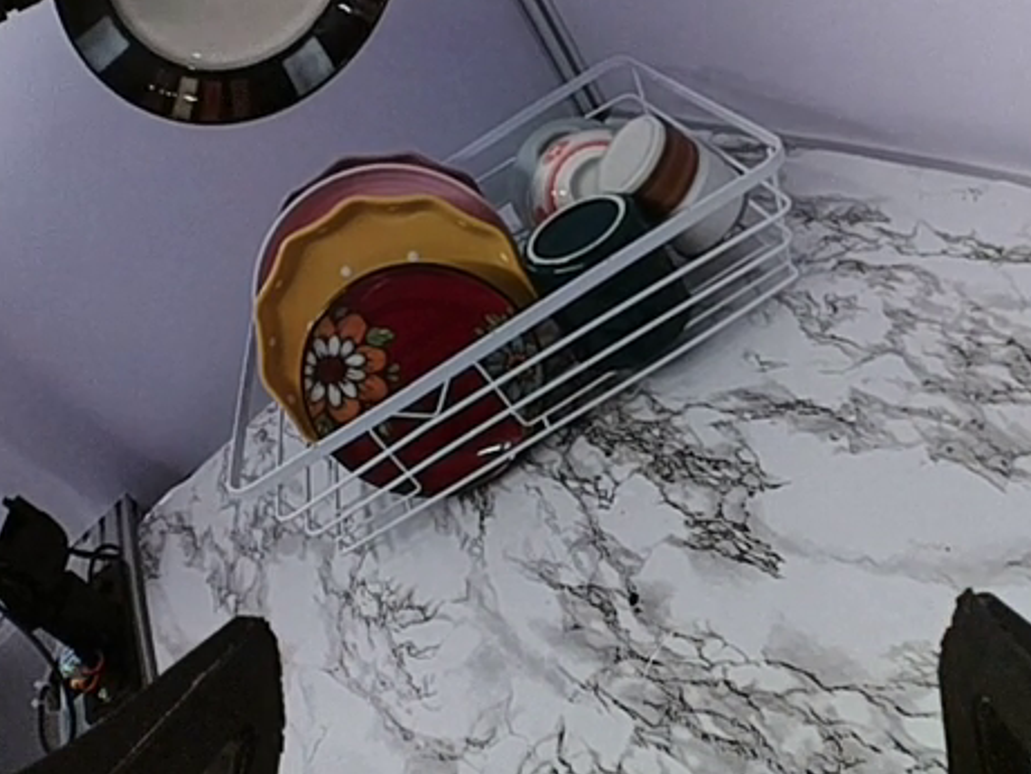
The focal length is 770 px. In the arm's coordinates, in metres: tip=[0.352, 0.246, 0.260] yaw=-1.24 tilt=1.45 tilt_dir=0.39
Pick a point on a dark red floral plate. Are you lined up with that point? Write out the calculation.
Dark red floral plate: pixel (400, 319)
Going straight down, the gripper lands: below the image
Offset right in the image: about -0.200 m
Offset up in the image: about 0.333 m
Image right, in the arm's axes = (cos(yaw), sin(yaw)) = (cos(-1.24), sin(-1.24)) = (0.325, -0.946)
Image up, in the arm's axes = (-sin(yaw), cos(yaw)) = (0.946, 0.325)
Move = offset right * image right + offset up * image up = -0.200 * (0.325, -0.946) + 0.333 * (0.946, 0.325) = (0.250, 0.297) m
New position = tip + move = (0.352, 0.246) + (0.250, 0.297) = (0.602, 0.543) m
Length of the move = sqrt(0.250^2 + 0.297^2) = 0.388 m
Lined up (within 0.02 m)? 0.388 >= 0.02, so no
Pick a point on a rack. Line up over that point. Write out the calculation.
Rack: pixel (543, 387)
Going straight down, the gripper lands: below the image
Offset right in the image: about -0.128 m
Offset up in the image: about 0.303 m
Image right, in the arm's axes = (cos(yaw), sin(yaw)) = (cos(-1.24), sin(-1.24)) = (0.325, -0.946)
Image up, in the arm's axes = (-sin(yaw), cos(yaw)) = (0.946, 0.325)
Move = offset right * image right + offset up * image up = -0.128 * (0.325, -0.946) + 0.303 * (0.946, 0.325) = (0.245, 0.220) m
New position = tip + move = (0.352, 0.246) + (0.245, 0.220) = (0.597, 0.466) m
Length of the move = sqrt(0.245^2 + 0.220^2) = 0.329 m
Lined up already (within 0.02 m)? 0.329 >= 0.02, so no
